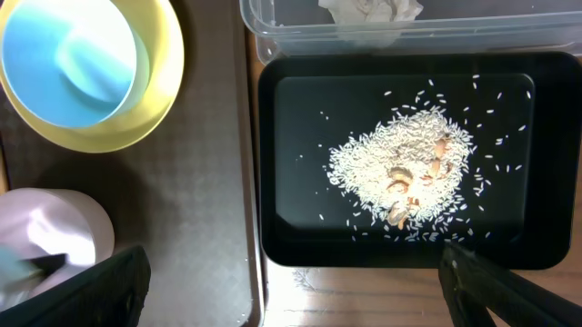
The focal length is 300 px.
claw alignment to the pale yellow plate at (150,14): Left: 13.5 centimeters and up: 8.3 centimeters
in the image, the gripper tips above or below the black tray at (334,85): Below
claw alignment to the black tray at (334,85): Right: 4.3 centimeters and up: 1.9 centimeters
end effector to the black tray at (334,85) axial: 22.2 centimeters
